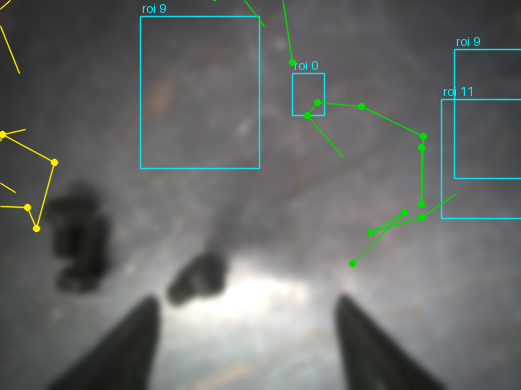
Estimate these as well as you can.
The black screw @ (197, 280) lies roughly 3 cm from the fingertips.
